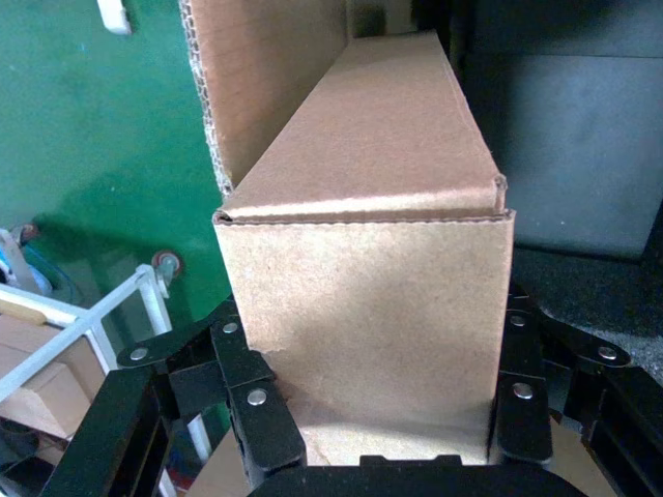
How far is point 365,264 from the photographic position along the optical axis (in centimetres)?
9.2

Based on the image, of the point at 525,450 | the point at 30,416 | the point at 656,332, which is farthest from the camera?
the point at 30,416

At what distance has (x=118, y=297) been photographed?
1158 millimetres

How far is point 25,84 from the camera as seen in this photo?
1124 mm

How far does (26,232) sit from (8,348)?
505 millimetres

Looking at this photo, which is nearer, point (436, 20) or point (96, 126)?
point (436, 20)

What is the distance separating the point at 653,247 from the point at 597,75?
159 mm

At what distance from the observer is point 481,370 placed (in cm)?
9.8

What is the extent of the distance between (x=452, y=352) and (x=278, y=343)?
0.040 meters

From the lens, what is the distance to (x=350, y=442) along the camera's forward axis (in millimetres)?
118

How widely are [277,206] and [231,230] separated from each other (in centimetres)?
1.1

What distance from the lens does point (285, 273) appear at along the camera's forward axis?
3.83 inches

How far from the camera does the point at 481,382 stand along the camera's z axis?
0.100m

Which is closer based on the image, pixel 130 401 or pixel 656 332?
pixel 130 401

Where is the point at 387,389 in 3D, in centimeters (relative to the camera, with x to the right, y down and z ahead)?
(1.4, 3.4, 10.7)

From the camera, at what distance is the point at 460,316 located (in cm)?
9.3

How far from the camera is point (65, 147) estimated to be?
1204 millimetres

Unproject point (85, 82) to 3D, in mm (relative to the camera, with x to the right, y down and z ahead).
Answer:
(-561, -380, 1051)

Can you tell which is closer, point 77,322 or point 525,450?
point 525,450

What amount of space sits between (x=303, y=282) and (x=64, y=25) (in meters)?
1.154

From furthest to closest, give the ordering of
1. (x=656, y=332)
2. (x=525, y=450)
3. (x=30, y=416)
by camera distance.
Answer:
(x=30, y=416)
(x=656, y=332)
(x=525, y=450)

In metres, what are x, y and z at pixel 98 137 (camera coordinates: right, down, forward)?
(-0.574, -0.275, 1.136)

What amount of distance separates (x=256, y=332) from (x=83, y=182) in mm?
1339
